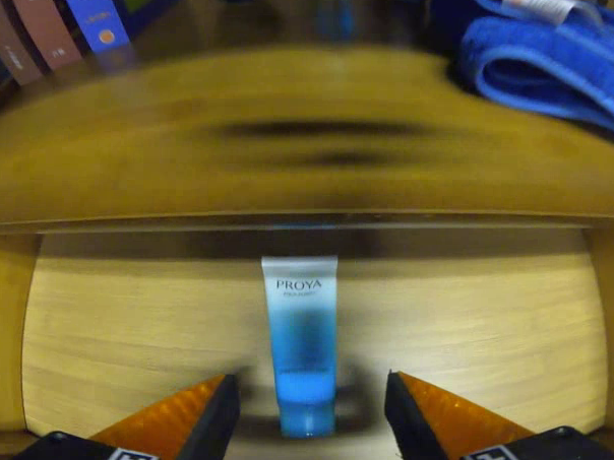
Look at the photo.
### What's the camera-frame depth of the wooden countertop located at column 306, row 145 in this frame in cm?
10.6 cm.

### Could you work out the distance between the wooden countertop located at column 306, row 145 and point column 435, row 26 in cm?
18.0 cm.

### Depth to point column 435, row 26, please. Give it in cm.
18.2 cm.

